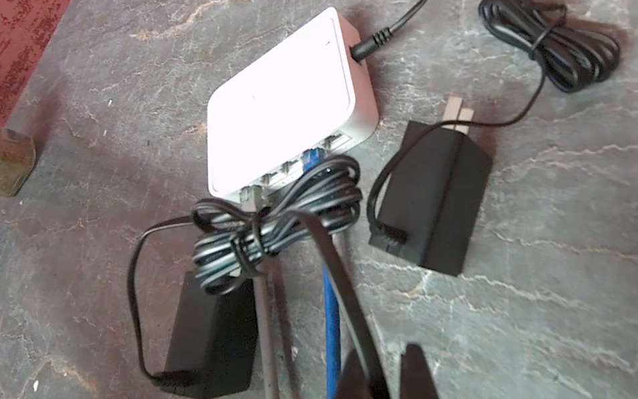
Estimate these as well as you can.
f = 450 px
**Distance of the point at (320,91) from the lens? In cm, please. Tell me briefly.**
The depth is 23.1 cm.

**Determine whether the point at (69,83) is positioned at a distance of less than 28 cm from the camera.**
No.

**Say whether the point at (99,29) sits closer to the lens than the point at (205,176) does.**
No.

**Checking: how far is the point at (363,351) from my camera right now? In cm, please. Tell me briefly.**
9.3 cm from the camera.

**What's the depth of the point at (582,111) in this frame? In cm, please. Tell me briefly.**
Close to 16.3 cm.

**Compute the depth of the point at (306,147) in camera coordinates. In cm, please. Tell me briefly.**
Around 23.2 cm.

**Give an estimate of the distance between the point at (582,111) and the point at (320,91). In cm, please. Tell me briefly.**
About 12.5 cm apart.

